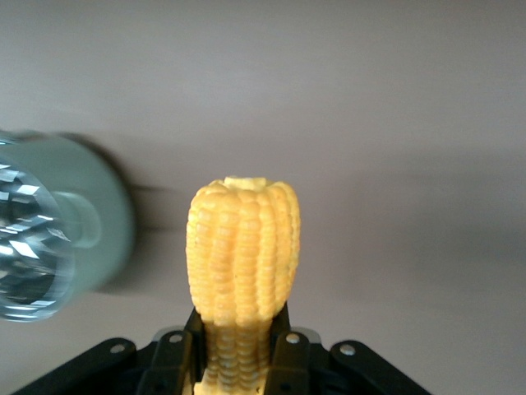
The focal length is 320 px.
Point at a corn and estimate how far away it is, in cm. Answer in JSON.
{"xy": [243, 220], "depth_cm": 12.2}
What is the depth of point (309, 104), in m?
0.40
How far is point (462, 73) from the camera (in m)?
0.35
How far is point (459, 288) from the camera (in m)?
0.41
